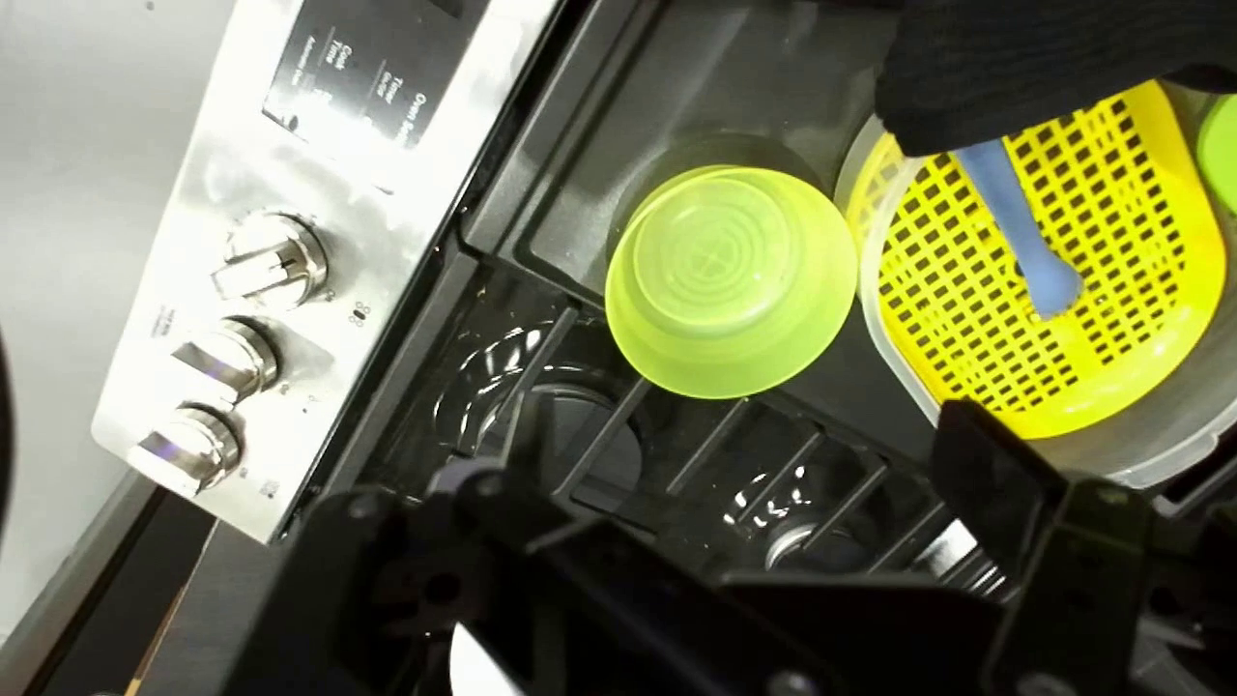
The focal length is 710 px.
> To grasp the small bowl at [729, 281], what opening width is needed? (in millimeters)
118 millimeters
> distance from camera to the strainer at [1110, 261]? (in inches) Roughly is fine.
14 inches
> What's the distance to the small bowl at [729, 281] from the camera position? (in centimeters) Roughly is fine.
37 centimeters
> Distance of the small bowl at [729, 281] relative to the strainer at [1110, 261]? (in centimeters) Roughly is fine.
20 centimeters
